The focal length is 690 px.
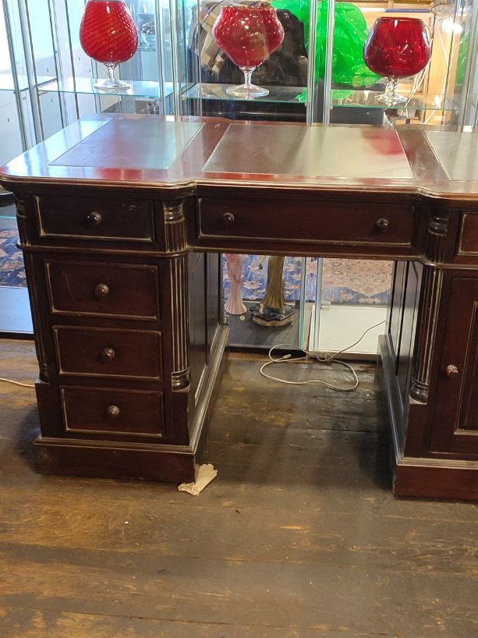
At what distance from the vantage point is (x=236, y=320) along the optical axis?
2.67 meters

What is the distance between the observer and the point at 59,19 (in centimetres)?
256

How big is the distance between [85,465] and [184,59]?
52.3 inches

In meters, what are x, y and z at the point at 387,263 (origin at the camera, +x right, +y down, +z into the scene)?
(0.63, -0.24, 2.90)

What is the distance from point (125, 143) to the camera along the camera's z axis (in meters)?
1.88

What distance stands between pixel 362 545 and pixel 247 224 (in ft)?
2.74

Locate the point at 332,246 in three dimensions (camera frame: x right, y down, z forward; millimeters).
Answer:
(227, -176, 1650)

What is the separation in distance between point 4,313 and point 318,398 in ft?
4.35

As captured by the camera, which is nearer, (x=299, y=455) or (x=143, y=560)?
(x=143, y=560)

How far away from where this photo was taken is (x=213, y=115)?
2335 millimetres

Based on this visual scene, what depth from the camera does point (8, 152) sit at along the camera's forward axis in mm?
3088

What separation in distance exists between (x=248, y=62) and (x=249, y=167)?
585mm

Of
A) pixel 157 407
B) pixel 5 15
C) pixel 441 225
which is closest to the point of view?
pixel 441 225

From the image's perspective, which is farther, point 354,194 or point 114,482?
point 114,482

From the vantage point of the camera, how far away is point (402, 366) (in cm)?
196

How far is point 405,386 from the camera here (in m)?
1.89

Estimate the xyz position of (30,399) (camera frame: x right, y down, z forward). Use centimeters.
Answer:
(-68, 26, 229)

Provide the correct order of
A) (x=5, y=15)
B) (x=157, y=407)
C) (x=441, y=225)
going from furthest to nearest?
(x=5, y=15), (x=157, y=407), (x=441, y=225)

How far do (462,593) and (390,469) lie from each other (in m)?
0.46

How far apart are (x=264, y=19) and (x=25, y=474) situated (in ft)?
4.83

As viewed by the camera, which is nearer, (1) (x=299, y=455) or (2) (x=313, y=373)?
(1) (x=299, y=455)

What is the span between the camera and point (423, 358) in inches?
67.0

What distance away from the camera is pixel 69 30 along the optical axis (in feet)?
8.25
